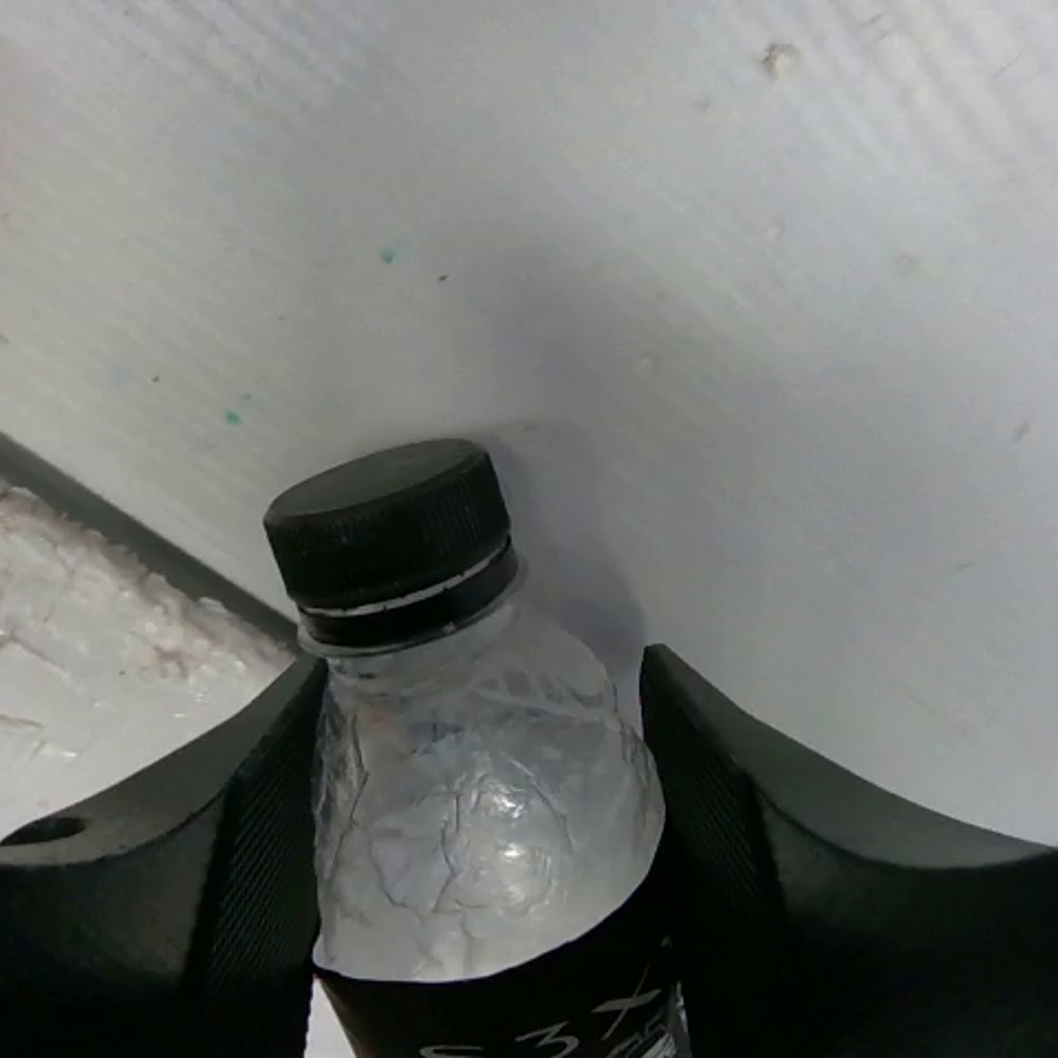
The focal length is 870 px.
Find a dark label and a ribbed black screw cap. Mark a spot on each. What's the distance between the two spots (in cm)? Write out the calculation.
Dark label: at (594, 997), depth ≈ 10.8 cm
Ribbed black screw cap: at (389, 523), depth ≈ 10.8 cm
Gap across the image ≈ 6.4 cm
Depth gap = 10.8 - 10.8 = 0.0 cm
Straight-line distance = sqrt(gap across the image^2 + depth gap^2) = sqrt(6.4^2 + 0.0^2) = 6.4 cm
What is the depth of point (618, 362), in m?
0.123
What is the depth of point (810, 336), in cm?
11.9
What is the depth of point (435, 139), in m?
0.108
